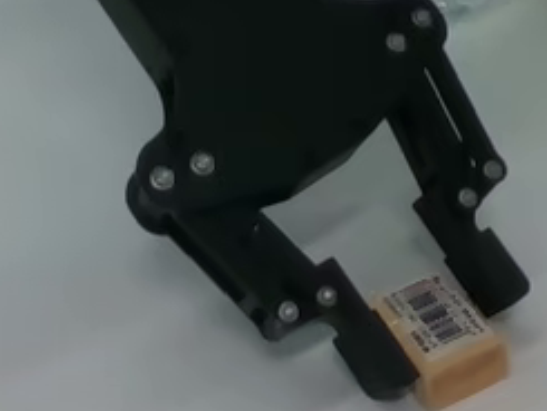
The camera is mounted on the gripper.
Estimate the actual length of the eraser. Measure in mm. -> About 31 mm.
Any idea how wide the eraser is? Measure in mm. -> Around 20 mm, I'd say.
